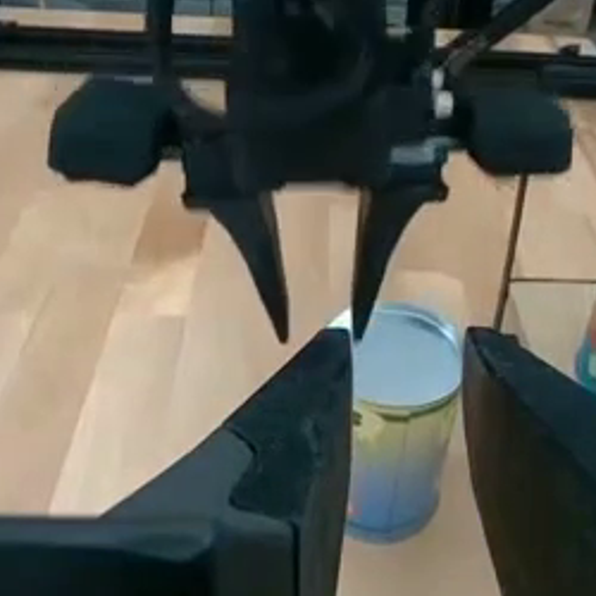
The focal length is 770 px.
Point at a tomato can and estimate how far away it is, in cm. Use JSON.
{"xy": [406, 354], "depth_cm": 35.1}
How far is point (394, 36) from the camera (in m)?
0.225
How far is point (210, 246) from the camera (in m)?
0.564
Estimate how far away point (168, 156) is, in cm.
28.8
